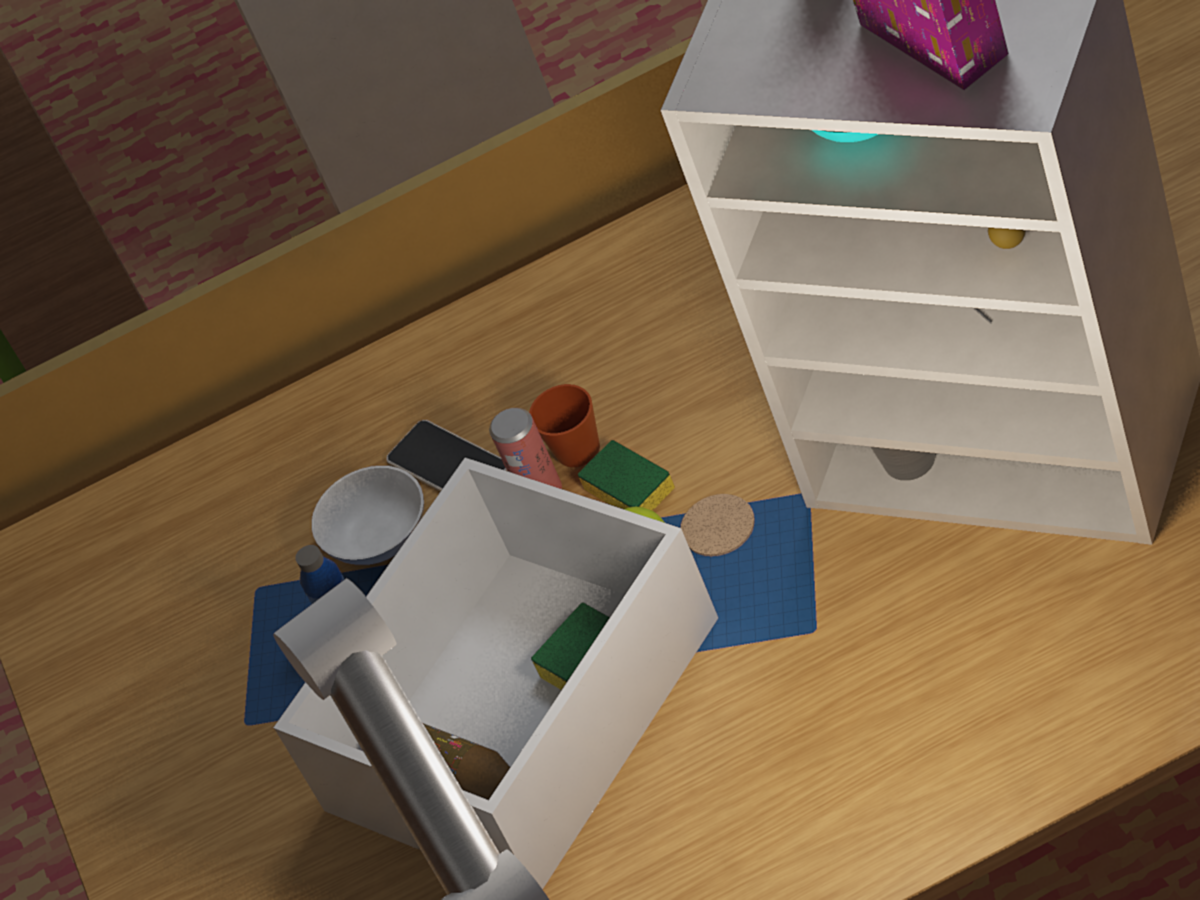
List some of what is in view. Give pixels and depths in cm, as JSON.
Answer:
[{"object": "can", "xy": [523, 447], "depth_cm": 396.5}, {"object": "sponge", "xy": [625, 478], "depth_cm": 400.4}]

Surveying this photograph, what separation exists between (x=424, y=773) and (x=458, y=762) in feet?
1.900

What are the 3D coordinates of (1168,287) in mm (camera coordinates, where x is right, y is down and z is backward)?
(627, -179, -3735)

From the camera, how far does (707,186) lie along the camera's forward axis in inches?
139.31

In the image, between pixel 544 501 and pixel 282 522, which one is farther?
pixel 282 522

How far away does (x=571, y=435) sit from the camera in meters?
4.018

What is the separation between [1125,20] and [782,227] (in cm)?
43.8

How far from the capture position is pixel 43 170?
16.936 feet

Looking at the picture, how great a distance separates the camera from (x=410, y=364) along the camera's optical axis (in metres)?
4.261

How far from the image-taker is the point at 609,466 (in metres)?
4.022

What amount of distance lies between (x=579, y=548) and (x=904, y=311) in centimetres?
48.1

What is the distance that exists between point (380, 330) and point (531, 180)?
0.279m

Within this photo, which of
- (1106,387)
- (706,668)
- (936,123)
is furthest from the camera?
(706,668)

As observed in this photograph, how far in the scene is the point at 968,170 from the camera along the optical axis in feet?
11.354

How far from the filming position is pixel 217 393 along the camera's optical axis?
4303 mm

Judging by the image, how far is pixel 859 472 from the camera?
12.903 ft

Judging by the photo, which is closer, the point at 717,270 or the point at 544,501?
the point at 544,501

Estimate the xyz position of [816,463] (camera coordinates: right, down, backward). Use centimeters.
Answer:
(25.0, 1.6, -391.3)
